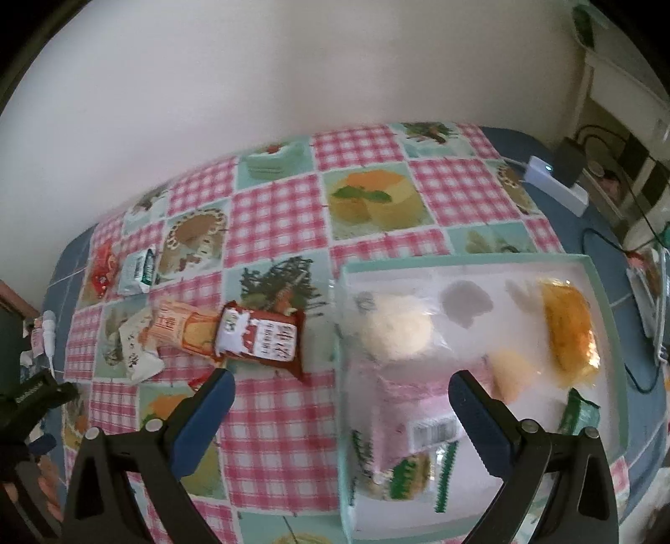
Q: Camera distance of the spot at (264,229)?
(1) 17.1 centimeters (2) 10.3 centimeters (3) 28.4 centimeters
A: (3)
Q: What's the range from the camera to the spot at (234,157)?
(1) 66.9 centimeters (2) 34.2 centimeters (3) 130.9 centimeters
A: (2)
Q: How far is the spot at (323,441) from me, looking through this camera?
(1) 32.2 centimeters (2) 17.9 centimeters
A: (2)
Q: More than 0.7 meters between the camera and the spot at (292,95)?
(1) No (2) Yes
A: (1)
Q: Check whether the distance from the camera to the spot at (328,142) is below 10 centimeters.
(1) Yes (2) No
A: (2)
